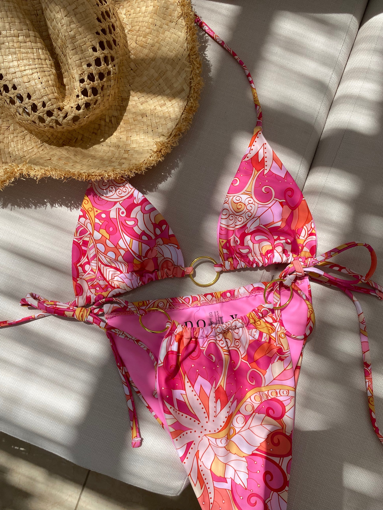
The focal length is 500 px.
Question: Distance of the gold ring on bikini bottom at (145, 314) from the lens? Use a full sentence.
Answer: Seen from the camera, the gold ring on bikini bottom at (145, 314) lies at a depth of 61.8 centimeters.

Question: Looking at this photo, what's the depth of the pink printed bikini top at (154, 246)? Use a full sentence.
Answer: The pink printed bikini top at (154, 246) is at a depth of 63.0 centimeters.

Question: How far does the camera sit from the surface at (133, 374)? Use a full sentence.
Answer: Seen from the camera, the surface at (133, 374) lies at a depth of 60.6 centimeters.

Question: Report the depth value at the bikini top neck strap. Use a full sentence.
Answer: The distance from the camera to the bikini top neck strap is 68.6 centimeters.

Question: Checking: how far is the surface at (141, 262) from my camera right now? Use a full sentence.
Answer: The surface at (141, 262) is at a depth of 62.9 centimeters.

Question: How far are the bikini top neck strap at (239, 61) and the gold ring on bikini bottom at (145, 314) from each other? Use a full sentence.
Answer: The distance separating the bikini top neck strap at (239, 61) and the gold ring on bikini bottom at (145, 314) is roughly 37.0 centimeters.

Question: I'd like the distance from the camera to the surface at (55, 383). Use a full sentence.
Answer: The camera is separated from the surface at (55, 383) by 61.7 centimeters.

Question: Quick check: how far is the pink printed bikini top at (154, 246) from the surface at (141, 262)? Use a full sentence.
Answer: The estimated distance from the surface at (141, 262) to the pink printed bikini top at (154, 246) is 2.6 centimeters.

